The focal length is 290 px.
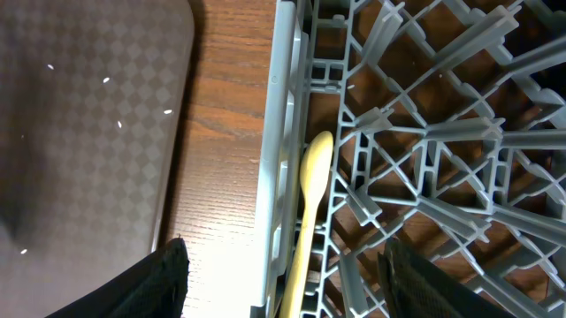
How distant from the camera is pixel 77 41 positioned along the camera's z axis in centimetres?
26.4

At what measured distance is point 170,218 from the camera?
0.863 ft

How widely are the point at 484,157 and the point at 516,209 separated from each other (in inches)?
1.58

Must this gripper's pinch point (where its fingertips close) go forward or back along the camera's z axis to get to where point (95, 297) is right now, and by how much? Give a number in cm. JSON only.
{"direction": "back", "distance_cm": 3.2}

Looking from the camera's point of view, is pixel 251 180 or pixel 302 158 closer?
pixel 302 158

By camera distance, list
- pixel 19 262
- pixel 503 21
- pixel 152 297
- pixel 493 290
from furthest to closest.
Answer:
pixel 19 262
pixel 493 290
pixel 503 21
pixel 152 297

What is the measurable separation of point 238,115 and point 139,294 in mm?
192

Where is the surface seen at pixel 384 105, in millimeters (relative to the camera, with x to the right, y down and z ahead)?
(83, -42, 230)

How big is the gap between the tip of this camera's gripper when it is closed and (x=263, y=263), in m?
0.058

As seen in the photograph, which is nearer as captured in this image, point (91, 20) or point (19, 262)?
point (91, 20)

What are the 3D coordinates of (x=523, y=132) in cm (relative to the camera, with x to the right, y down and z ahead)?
(15.8, -1.6, 18.5)

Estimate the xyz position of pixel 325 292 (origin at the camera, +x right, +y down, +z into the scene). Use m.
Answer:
(0.037, 0.113, 0.240)

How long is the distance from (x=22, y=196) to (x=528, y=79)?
44.5 cm

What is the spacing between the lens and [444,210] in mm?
179

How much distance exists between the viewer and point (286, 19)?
14.4 centimetres

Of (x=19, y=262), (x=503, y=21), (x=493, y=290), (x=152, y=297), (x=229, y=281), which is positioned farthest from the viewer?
(x=19, y=262)

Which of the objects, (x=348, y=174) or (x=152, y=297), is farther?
(x=348, y=174)

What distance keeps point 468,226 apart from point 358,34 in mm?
160

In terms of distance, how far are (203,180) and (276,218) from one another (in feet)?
0.374

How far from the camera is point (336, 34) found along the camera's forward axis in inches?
8.94

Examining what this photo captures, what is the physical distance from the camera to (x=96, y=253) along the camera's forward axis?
0.271 metres

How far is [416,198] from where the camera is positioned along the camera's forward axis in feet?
0.700

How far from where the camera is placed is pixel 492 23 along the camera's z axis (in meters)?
0.140

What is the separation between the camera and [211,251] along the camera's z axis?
25.9 cm

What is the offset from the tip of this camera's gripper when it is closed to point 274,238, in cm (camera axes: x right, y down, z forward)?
(-0.3, 1.3, 7.3)

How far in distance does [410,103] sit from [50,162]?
32.6 cm

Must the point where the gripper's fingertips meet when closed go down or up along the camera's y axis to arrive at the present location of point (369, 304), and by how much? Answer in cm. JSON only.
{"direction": "down", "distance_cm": 7.6}
